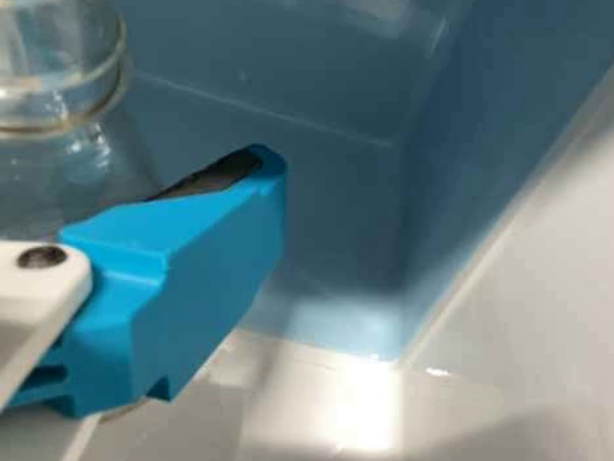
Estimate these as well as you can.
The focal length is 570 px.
(1) Say the depth of the spot at (253, 315). [millimetres]
Solution: 212 millimeters
(2) Identify the one closer to the camera: the spot at (530, 130) or the spot at (377, 212).
Solution: The spot at (530, 130)
(3) Work out whether the spot at (529, 79) or the spot at (137, 17) is the more distant one.
Solution: The spot at (137, 17)
(4) Does the spot at (584, 41) or the spot at (369, 296) sit farther from the camera?
Solution: The spot at (369, 296)
(5) How far is the spot at (530, 130) to the spot at (369, 296)? [millimetres]
Solution: 95 millimeters
